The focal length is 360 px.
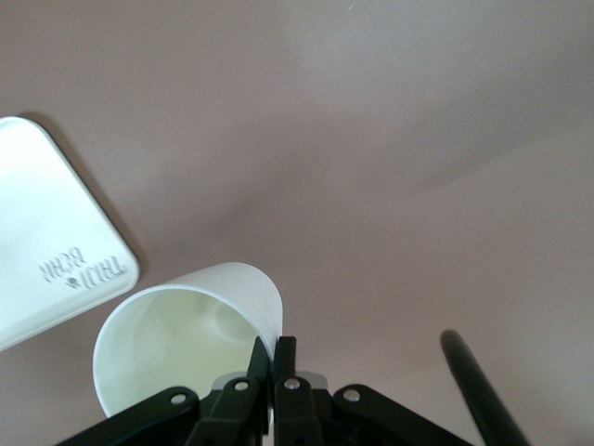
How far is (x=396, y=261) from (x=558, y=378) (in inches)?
10.46

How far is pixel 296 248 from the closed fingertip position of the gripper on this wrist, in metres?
0.244

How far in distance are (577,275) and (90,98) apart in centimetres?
55.6

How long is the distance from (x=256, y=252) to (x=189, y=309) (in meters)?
0.200

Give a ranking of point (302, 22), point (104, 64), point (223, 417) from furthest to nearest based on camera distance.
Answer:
point (104, 64) → point (302, 22) → point (223, 417)

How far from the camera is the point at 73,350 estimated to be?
47.3cm

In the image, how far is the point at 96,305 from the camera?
1.460 ft

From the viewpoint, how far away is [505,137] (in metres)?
0.352

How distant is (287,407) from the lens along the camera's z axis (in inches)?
4.06

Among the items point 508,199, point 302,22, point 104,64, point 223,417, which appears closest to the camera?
point 223,417

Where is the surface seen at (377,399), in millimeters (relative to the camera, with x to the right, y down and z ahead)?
(23, 52, 107)

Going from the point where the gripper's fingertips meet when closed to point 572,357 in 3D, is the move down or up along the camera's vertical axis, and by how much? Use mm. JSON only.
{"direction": "down", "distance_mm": 102}

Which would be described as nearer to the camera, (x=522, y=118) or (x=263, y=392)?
(x=263, y=392)

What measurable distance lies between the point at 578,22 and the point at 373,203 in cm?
23.9

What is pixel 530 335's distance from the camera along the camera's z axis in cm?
42.7

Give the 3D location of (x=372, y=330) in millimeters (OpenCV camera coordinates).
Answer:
(89, 129, 436)

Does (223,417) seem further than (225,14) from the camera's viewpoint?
No

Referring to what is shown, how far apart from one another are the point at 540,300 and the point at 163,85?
18.64 inches

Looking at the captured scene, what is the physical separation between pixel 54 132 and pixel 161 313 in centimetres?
30.1

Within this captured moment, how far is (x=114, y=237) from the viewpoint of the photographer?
40.9 centimetres

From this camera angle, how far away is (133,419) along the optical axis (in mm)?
99

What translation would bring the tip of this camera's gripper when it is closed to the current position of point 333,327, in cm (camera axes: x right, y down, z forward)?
(5.3, 6.6, 27.4)

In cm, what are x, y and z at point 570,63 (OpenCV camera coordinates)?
(25.0, -14.8, 32.8)

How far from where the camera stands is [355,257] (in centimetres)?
40.5

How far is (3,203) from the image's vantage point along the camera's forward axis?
0.403 metres

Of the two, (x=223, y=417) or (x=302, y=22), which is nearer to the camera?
(x=223, y=417)

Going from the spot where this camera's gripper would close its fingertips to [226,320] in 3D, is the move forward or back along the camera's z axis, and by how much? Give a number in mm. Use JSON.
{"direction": "forward", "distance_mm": 62}
